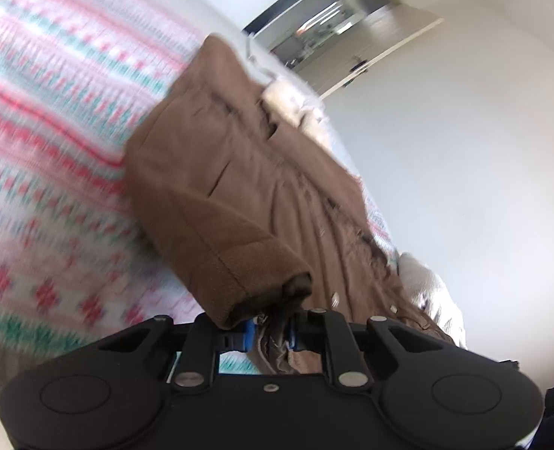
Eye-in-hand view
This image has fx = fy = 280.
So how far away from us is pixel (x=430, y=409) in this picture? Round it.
about 4 centimetres
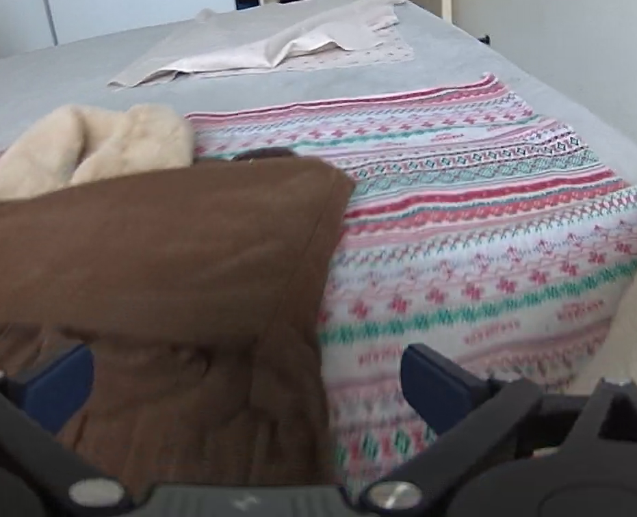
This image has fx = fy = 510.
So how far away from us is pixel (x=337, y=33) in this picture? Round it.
about 87 centimetres
